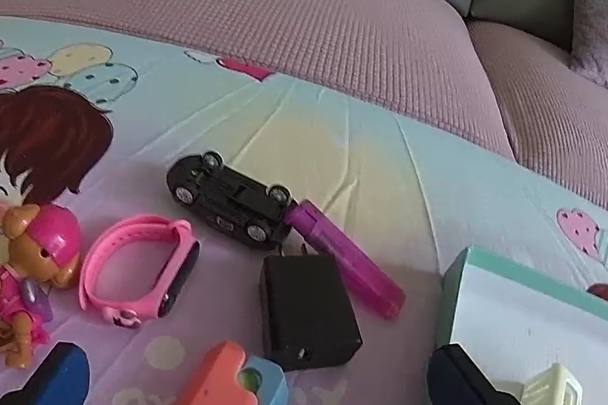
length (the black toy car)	2.9 inches.
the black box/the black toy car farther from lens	The black toy car.
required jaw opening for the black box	1.7 inches.
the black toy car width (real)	1.4 inches.
